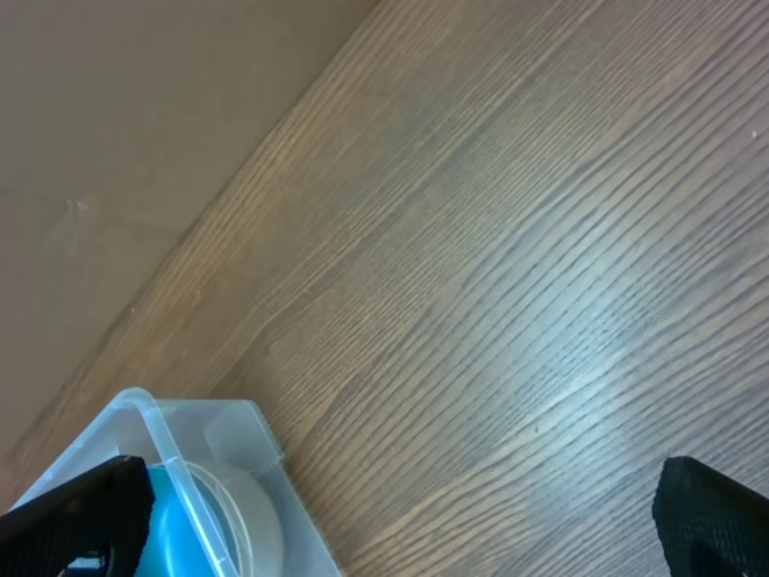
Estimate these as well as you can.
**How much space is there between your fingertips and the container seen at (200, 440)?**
About 16.8in from the container.

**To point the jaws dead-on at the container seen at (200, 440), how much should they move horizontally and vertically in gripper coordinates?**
Move 6.9in left and 9.6in down.

